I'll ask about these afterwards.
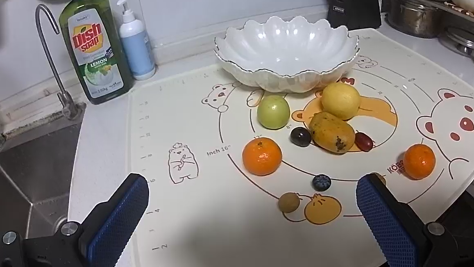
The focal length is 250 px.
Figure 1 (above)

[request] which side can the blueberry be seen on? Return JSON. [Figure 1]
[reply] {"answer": "right"}
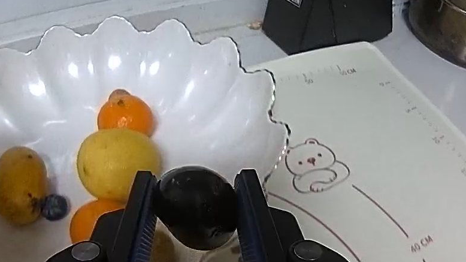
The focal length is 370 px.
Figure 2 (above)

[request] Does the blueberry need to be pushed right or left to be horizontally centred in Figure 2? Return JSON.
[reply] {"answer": "right"}
